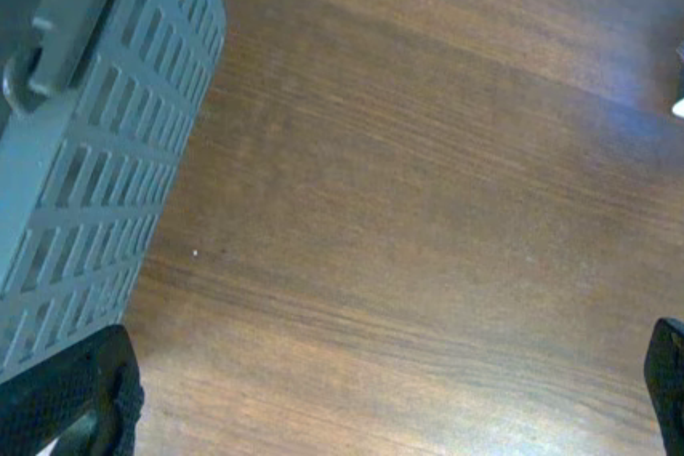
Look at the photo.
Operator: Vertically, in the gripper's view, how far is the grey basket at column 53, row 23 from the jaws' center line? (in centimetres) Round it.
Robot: Offset is 4cm up.
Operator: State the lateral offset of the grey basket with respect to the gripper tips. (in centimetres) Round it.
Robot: Something like 11cm to the left.
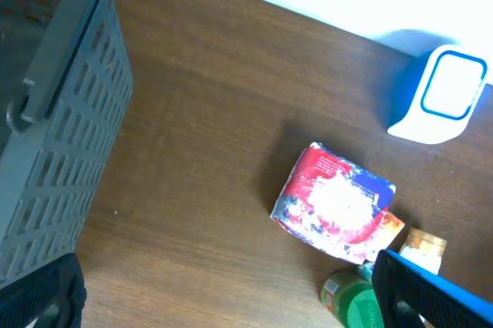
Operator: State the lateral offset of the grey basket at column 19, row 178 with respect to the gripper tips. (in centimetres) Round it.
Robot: Something like 13cm to the left.
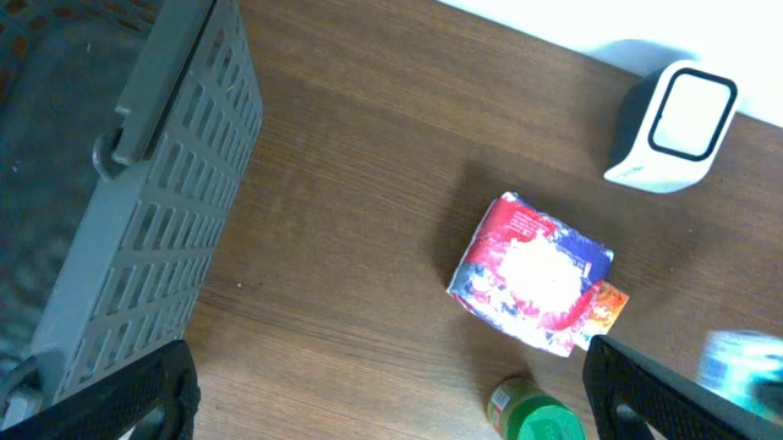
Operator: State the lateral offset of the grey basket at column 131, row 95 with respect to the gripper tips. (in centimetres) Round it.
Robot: Something like 11cm to the left.
